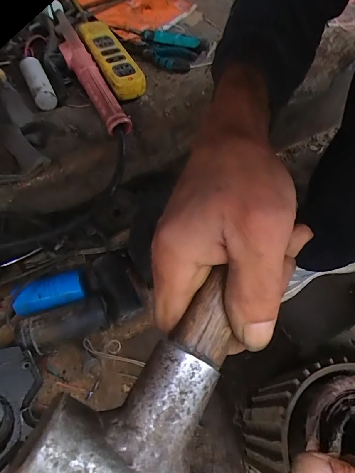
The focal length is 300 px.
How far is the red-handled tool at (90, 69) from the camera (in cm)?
50.1
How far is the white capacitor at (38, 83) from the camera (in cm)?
49.4
